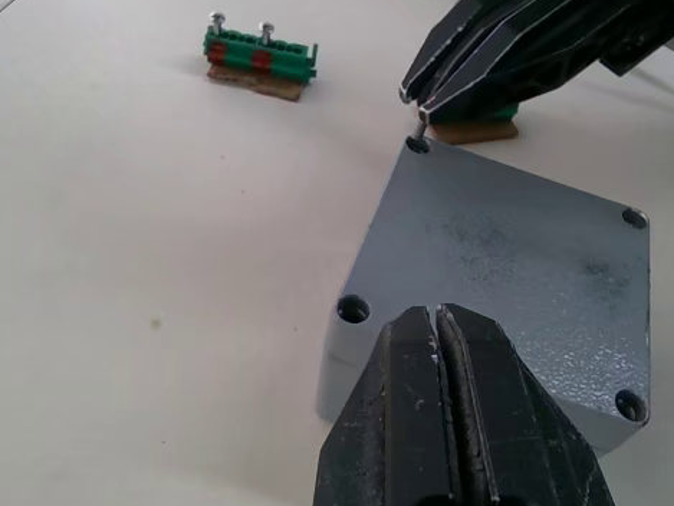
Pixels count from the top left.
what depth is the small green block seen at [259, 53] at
237 mm
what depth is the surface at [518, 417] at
62 mm
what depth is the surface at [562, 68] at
150 mm
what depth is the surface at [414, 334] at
79 mm
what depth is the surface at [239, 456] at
145 mm
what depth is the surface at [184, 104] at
232 mm
